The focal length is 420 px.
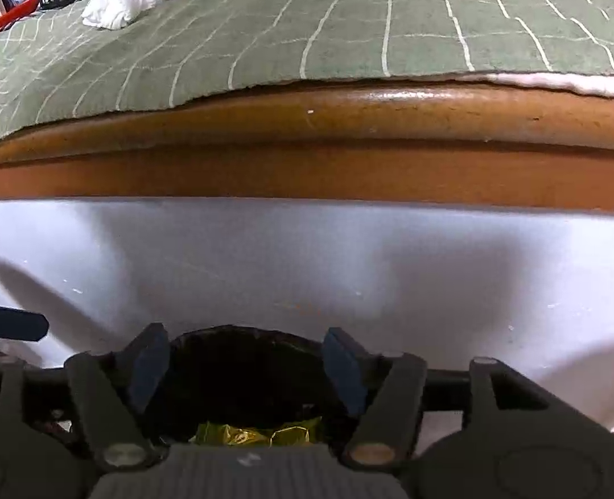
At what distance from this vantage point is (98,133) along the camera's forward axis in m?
0.181

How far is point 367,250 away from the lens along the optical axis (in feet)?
0.857

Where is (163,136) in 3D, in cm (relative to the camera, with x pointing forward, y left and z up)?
(17.7, 6.3, 5.0)

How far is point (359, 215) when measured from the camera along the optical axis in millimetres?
239

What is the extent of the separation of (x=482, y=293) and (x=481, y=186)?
115 millimetres

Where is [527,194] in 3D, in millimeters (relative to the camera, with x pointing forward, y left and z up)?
(174, -101, 23)

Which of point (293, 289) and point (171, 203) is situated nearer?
point (171, 203)

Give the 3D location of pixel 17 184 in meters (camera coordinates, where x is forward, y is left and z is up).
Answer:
(0.260, 0.214, 0.047)

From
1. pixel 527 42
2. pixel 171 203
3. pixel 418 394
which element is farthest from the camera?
pixel 171 203

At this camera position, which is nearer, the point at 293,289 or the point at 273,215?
the point at 273,215

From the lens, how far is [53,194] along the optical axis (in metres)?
0.262

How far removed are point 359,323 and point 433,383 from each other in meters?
0.245

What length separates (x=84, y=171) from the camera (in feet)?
0.754

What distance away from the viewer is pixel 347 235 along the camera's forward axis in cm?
25.6

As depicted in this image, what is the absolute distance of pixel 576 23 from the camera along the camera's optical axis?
0.144 m

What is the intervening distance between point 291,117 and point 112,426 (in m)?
0.128

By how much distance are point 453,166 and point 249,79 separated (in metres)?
0.091

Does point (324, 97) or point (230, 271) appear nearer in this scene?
point (324, 97)

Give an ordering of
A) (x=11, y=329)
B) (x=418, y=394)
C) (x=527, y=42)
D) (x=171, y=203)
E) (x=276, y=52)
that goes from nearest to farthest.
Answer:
(x=418, y=394) < (x=527, y=42) < (x=276, y=52) < (x=11, y=329) < (x=171, y=203)

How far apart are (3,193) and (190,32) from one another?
0.209 meters

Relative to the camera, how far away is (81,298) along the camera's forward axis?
43.1 cm

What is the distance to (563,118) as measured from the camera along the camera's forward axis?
0.129 metres

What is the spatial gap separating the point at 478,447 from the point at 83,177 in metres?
0.255
